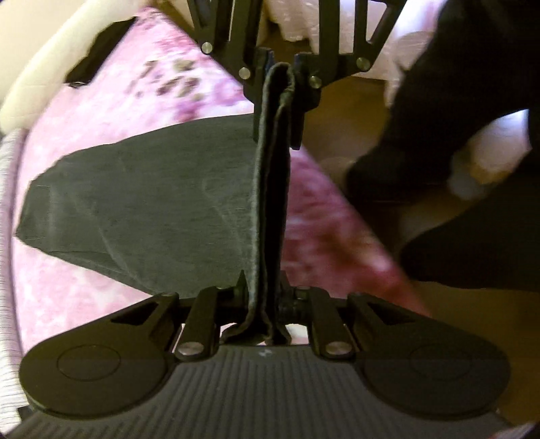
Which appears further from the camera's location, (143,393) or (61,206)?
(61,206)

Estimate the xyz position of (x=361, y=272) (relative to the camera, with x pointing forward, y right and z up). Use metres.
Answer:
(0.232, 0.091, -0.047)

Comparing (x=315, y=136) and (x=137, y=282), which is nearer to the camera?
(x=137, y=282)

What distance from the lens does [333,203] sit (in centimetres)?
25.7

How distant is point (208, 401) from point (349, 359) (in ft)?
0.130

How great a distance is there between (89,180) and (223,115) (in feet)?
1.045

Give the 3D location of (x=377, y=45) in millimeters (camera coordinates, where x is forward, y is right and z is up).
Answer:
(117, 68, 112)

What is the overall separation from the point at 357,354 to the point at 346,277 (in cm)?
18.1

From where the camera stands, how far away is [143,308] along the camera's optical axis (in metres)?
0.083

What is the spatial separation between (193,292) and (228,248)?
2.53 inches

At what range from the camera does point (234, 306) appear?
0.101m

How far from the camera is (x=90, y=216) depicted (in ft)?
1.226

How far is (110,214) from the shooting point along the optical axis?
35.8cm

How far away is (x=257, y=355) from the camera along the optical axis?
2.47 inches

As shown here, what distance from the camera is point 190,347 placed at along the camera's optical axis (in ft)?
0.209

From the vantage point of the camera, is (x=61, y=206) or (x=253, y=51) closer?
(x=253, y=51)

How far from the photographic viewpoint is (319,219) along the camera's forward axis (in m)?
0.257

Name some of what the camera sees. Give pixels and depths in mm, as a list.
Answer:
- pink floral bedspread (68, 297): 367 mm
- dark grey garment (142, 203): 341 mm
